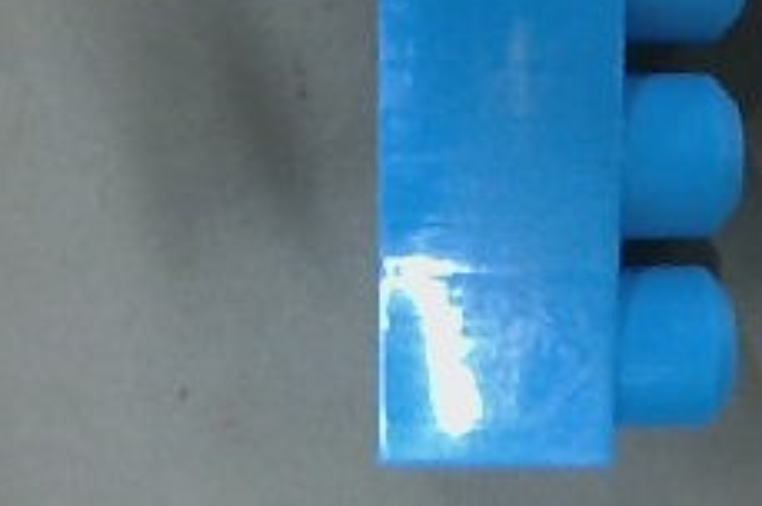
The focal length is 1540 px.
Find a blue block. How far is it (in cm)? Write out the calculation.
Position in the image: (530, 154)
Edge pixels: (381, 158), (740, 158)
Apparent size = 740 − 381 = 359 px
True size ≈ 5.5 cm
Distance = focal length × true size / apparent size = 1540 × 5.5 / 359 = 23.6 cm
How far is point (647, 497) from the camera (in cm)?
27.4
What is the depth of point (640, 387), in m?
0.24
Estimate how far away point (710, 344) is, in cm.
24.1
